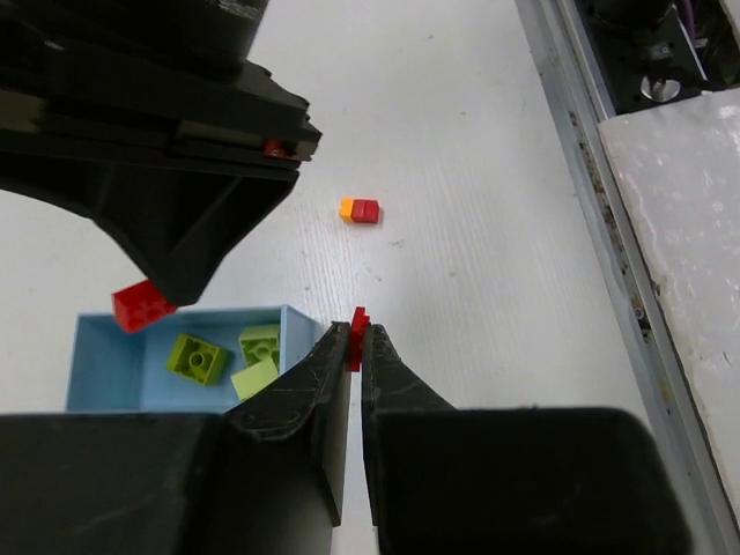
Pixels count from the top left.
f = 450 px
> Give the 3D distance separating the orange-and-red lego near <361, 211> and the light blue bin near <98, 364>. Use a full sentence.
A straight line from the orange-and-red lego near <361, 211> to the light blue bin near <98, 364> would be 9.7 in long.
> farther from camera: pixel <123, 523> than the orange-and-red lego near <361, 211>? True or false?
False
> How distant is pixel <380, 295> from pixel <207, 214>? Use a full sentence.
Measured point to point, pixel <207, 214> and pixel <380, 295> are 9.4 in apart.
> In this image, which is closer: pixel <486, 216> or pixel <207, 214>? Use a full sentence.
Measured from the camera, the closer of pixel <486, 216> and pixel <207, 214> is pixel <207, 214>.
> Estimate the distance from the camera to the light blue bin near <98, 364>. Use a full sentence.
The light blue bin near <98, 364> has a depth from the camera of 14.1 in.
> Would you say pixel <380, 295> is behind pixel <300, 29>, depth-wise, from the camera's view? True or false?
False
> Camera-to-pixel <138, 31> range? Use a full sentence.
Pixel <138, 31> is at a depth of 3.7 in.
